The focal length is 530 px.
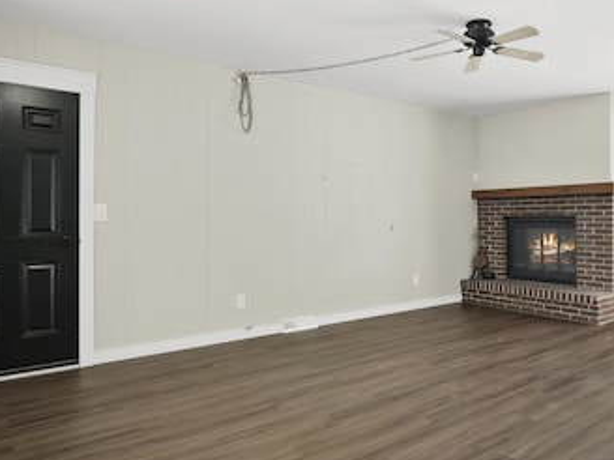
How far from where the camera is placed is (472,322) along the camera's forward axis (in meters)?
5.27

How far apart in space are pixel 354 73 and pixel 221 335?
2.64 m

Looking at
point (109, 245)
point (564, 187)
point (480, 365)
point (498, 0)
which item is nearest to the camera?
point (498, 0)

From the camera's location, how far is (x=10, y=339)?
412 cm

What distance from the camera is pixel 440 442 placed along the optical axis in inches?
100

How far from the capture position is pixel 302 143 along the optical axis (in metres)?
5.32

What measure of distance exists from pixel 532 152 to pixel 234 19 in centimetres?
385

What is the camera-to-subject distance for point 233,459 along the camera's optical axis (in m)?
2.57

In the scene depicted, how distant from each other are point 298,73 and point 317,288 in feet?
6.92

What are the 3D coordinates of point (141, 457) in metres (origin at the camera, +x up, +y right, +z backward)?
(-1.03, -0.72, -2.67)

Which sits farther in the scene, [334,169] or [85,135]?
[334,169]

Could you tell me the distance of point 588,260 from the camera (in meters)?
5.30

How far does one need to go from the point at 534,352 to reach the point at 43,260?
12.1ft

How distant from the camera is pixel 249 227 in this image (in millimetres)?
5061

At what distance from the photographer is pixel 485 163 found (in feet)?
21.5

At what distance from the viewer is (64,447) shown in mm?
2844

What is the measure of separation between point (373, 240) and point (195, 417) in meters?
3.19

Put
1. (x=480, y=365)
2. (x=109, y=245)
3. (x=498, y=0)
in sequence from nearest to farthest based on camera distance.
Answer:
1. (x=498, y=0)
2. (x=480, y=365)
3. (x=109, y=245)

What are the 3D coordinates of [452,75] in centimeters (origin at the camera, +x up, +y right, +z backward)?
(145, 137, -476)

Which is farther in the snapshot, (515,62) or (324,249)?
(324,249)

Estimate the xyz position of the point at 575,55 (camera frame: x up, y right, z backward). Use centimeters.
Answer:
(143, 218, -396)

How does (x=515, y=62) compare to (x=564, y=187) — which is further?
(x=564, y=187)

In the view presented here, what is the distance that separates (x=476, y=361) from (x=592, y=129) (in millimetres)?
3046
